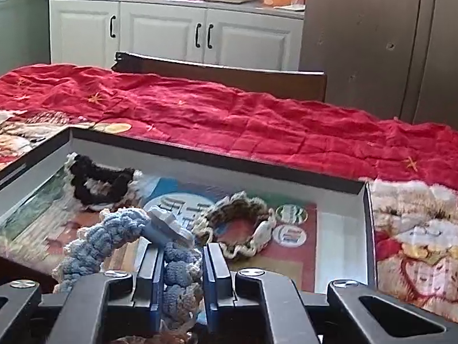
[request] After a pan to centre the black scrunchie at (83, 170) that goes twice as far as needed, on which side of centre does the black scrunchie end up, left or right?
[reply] right
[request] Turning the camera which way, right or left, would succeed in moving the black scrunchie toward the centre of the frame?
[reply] left
